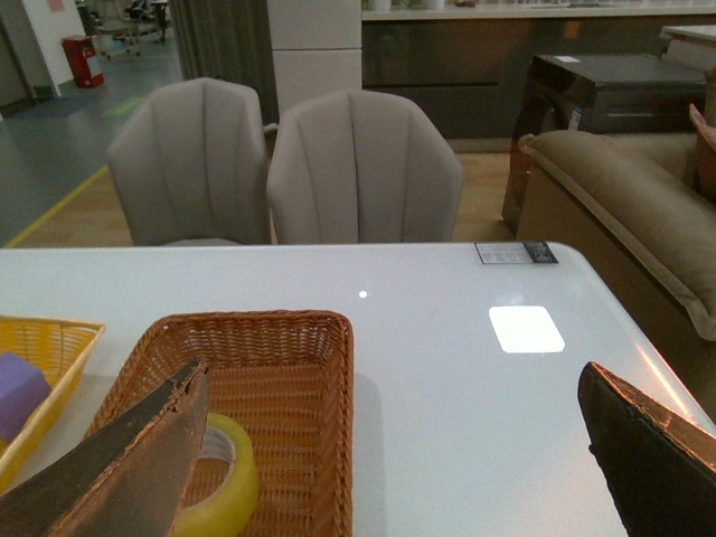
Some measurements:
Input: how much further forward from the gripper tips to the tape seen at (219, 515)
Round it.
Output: 13 cm
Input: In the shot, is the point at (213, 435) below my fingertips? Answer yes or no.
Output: Yes
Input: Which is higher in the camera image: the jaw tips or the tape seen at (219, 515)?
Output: The jaw tips
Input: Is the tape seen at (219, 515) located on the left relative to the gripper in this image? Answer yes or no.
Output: Yes
